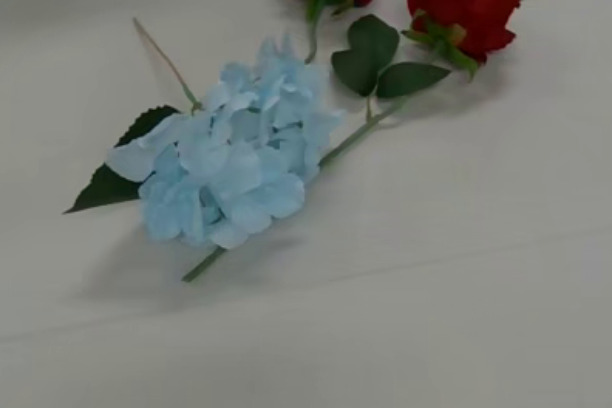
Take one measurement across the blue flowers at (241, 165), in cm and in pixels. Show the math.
Actual span ≈ 8.8 cm
Endpoints: (204, 102), (274, 220)
Span in the image = √((274 − 204)² + (220 − 102)²) = 137 px
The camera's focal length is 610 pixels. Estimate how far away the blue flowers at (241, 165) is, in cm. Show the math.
Distance = focal length × actual span ÷ span in the image = 610 × 8.8 ÷ 137 = 39.2 cm
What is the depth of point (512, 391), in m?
0.39
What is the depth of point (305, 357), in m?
0.41
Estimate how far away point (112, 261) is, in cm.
46.0
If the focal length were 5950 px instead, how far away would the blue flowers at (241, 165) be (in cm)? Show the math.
Distance = focal length × actual span ÷ span in the image = 5950 × 8.8 ÷ 137 = 382.2 cm
